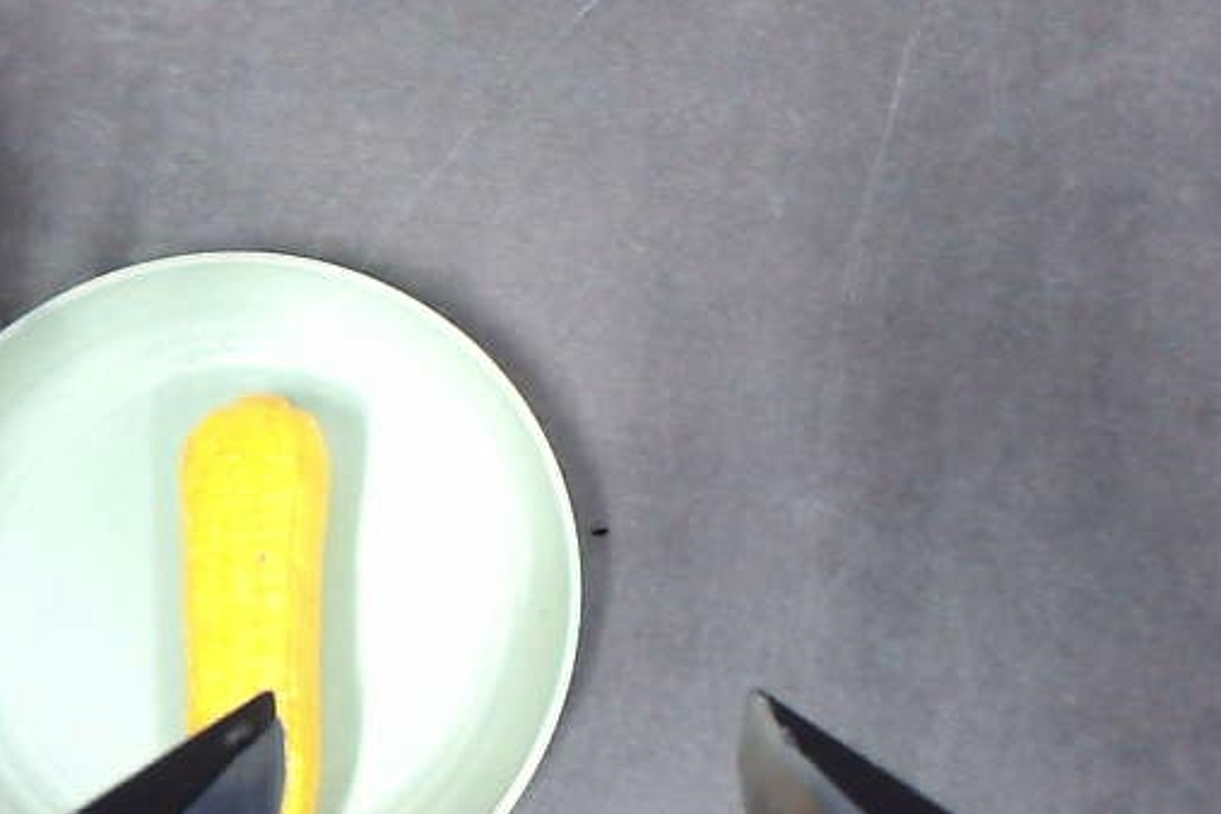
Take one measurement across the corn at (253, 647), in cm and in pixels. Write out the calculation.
Physical size: about 3.5 cm
Edges: (189, 647), (319, 647)
Size in the image = 319 - 189 = 130 px
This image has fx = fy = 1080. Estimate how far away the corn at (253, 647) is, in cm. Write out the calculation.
Depth = focal length * physical size / size in the image = 1080 * 3.5 / 130 = 29.1 cm
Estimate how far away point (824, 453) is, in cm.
34.0
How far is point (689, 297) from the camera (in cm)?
35.2
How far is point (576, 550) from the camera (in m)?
0.305
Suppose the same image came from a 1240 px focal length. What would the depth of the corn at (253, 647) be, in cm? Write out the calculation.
Depth = focal length * physical size / size in the image = 1240 * 3.5 / 130 = 33.4 cm
